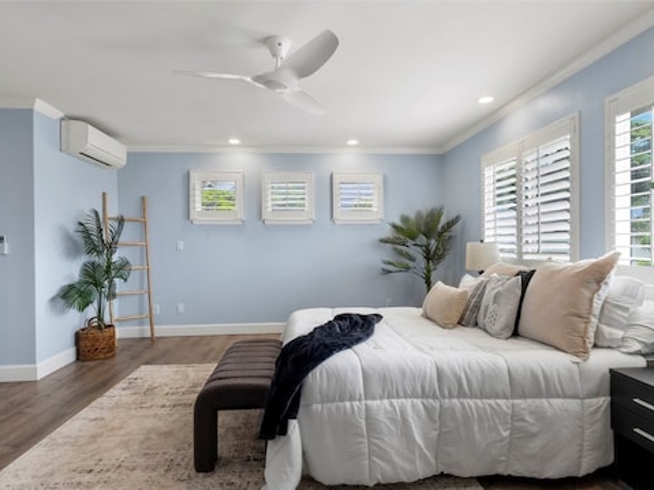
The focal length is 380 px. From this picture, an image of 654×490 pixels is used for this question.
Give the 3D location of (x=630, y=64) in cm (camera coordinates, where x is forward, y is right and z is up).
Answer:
(238, 191, 113)

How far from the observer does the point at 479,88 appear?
10.9 feet

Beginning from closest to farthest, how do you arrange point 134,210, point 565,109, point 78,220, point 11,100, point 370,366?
point 370,366
point 565,109
point 11,100
point 78,220
point 134,210

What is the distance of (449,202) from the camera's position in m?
5.23

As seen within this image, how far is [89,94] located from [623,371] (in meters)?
4.41

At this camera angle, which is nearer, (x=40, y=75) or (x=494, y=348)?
(x=494, y=348)

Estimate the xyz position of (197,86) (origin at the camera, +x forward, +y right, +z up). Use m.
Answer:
(3.30, -1.10, 1.35)

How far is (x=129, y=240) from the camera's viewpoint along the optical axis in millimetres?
5270

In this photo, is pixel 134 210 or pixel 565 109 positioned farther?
pixel 134 210

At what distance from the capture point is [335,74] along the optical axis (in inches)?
121

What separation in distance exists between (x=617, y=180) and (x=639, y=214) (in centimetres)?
27

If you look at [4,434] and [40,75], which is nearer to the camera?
[4,434]

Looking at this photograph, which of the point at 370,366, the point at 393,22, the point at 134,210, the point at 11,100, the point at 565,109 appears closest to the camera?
the point at 370,366

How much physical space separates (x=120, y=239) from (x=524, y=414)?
16.7 ft

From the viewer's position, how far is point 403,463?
1.85m

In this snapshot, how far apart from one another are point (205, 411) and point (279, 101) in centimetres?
275

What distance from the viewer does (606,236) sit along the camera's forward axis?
2.53m

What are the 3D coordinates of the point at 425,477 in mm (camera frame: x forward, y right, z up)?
(1883, 485, -1142)

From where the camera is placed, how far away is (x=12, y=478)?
2079 millimetres

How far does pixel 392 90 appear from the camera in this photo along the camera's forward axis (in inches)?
134

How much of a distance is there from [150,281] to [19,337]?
1.68 metres

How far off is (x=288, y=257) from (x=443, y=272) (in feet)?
7.04

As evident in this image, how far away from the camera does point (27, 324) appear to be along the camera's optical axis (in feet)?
12.1
